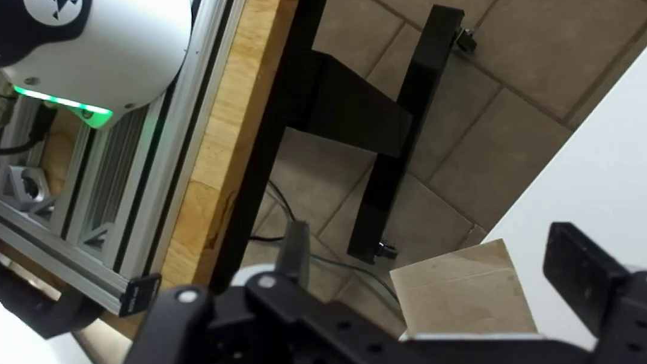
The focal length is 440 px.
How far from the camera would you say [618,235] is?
0.331m

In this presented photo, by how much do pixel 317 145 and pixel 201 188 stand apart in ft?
2.766

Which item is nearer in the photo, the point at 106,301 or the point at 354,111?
the point at 106,301

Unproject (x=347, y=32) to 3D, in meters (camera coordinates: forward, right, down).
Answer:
(1.222, 0.068, -0.414)

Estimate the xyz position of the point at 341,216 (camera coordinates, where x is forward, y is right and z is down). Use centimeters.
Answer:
(122.2, 5.2, 9.5)

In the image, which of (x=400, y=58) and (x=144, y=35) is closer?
(x=144, y=35)

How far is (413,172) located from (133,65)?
0.880 metres

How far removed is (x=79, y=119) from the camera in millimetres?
460

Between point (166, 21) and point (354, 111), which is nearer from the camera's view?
point (166, 21)

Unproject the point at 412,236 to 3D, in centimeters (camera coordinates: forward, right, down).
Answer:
(114.9, 23.4, 14.2)

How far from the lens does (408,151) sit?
3.431 feet

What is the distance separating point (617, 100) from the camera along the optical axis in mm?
334

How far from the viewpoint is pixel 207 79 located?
410 millimetres

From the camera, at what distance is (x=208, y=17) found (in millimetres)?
386

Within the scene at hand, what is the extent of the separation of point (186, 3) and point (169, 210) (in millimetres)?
188

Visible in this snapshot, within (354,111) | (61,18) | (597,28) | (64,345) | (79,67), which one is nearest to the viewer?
(61,18)

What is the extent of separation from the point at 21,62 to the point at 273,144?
0.230m

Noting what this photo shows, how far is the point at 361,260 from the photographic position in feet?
3.923

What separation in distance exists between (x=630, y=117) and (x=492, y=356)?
32.7 cm

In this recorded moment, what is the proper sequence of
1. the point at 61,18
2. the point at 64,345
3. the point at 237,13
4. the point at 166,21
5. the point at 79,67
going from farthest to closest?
1. the point at 64,345
2. the point at 237,13
3. the point at 166,21
4. the point at 79,67
5. the point at 61,18

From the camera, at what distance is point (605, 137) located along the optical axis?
13.24 inches

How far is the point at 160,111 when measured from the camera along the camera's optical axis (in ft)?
1.327

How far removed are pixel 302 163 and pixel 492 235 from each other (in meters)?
0.933
